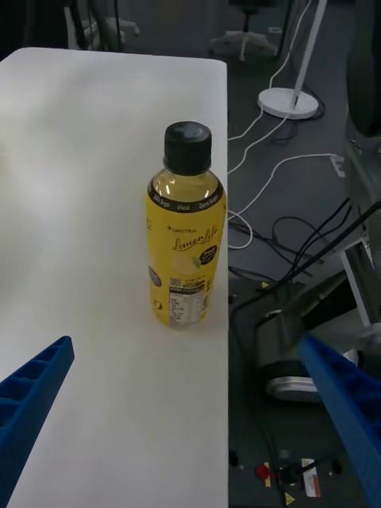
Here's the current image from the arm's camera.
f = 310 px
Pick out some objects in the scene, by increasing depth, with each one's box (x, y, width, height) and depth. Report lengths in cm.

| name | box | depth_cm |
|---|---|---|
| yellow beverage bottle | [146, 121, 80, 204] | 21.0 |
| black cable | [236, 341, 51, 167] | 75.1 |
| black cable | [228, 266, 48, 16] | 133.3 |
| black cable | [271, 216, 58, 28] | 149.1 |
| black cable | [229, 221, 95, 43] | 151.1 |
| black cable | [70, 0, 17, 50] | 157.2 |
| black cable | [270, 120, 28, 25] | 213.5 |
| office chair | [210, 0, 68, 62] | 264.5 |
| black cable | [275, 0, 18, 60] | 317.4 |

